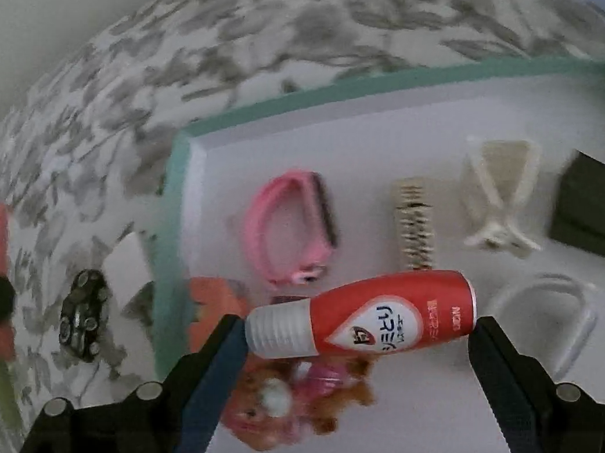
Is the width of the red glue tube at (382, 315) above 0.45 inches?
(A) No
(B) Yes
(B)

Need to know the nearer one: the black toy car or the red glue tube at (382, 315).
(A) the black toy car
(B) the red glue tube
(B)

